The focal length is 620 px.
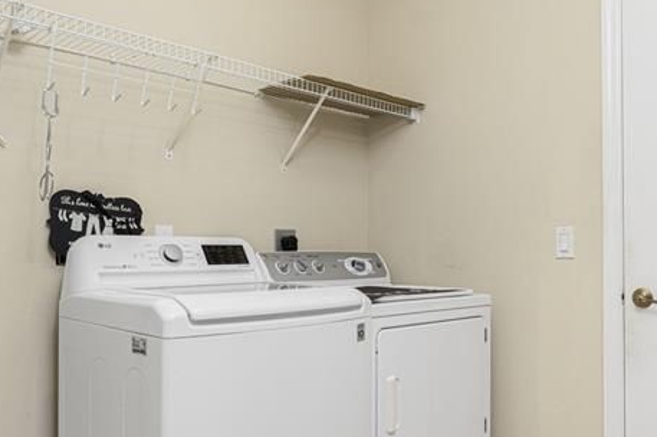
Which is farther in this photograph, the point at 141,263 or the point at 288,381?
the point at 141,263

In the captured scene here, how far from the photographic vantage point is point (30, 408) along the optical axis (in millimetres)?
1958

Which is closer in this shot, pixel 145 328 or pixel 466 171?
pixel 145 328

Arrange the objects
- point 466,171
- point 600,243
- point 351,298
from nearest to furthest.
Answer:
point 351,298 → point 600,243 → point 466,171

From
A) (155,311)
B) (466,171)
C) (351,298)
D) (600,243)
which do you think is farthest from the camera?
(466,171)

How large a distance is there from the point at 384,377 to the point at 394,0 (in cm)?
184

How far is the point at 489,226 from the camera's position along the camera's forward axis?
253cm

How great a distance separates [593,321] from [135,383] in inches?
62.1

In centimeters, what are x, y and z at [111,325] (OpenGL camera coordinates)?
(-56, -28, -165)

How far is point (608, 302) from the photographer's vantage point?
2136 millimetres

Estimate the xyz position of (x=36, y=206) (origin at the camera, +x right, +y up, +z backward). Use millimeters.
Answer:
(-912, 33, -2008)

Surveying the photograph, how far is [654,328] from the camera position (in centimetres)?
204

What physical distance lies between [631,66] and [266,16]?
1437mm

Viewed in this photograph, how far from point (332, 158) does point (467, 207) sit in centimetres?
68

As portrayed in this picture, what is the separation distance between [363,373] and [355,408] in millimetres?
106

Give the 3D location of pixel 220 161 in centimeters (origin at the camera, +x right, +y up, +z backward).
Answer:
(-42, 22, -248)

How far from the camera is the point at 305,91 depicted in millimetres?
2539

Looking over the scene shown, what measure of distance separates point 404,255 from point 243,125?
36.5 inches

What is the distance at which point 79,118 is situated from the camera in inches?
82.9

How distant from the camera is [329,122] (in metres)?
2.88

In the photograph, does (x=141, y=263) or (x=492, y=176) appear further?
(x=492, y=176)

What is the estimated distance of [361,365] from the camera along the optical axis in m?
1.83

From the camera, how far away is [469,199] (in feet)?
8.57
